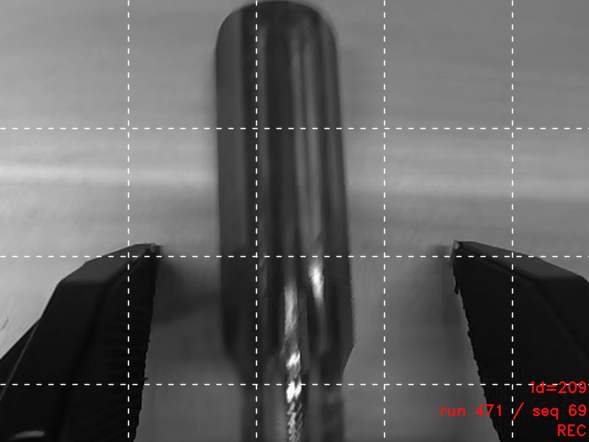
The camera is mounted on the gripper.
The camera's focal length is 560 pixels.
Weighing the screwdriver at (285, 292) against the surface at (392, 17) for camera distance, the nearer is the screwdriver at (285, 292).
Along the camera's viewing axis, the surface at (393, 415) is 4.0 inches out.
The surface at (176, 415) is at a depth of 3.8 inches.
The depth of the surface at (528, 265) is 3.4 inches.
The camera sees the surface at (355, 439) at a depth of 3.9 inches.
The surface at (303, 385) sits 3.5 inches from the camera.
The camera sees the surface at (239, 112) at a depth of 3.8 inches.
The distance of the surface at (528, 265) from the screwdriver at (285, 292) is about 1.5 inches.
